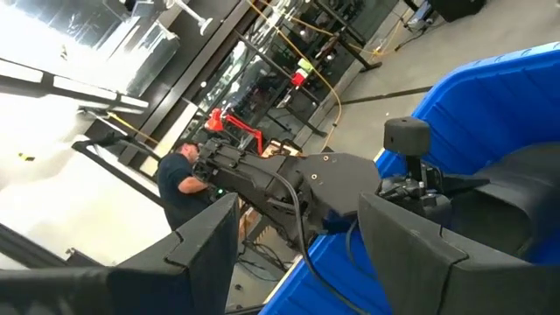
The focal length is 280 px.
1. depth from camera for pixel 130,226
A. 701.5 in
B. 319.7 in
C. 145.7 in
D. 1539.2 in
C
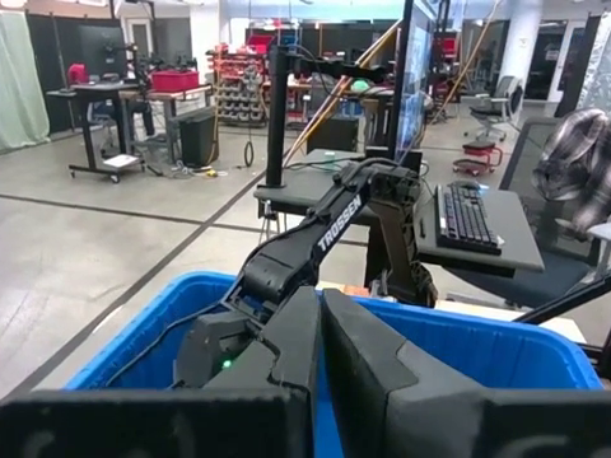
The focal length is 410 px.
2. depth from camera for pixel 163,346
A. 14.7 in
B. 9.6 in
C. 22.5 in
C
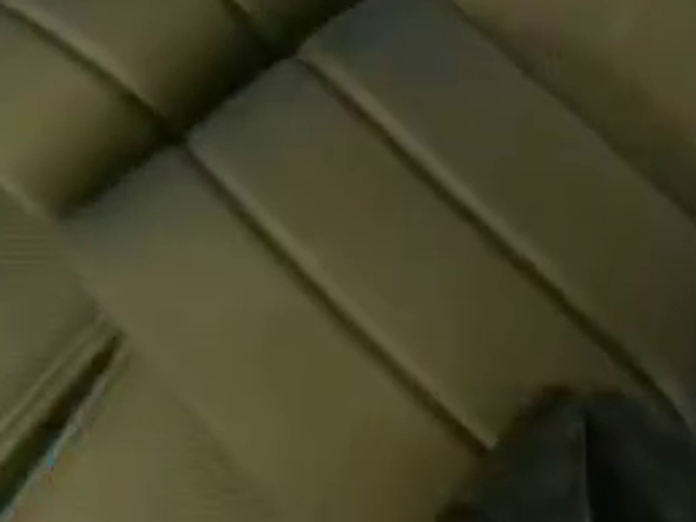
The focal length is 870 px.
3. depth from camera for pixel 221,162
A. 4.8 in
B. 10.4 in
A
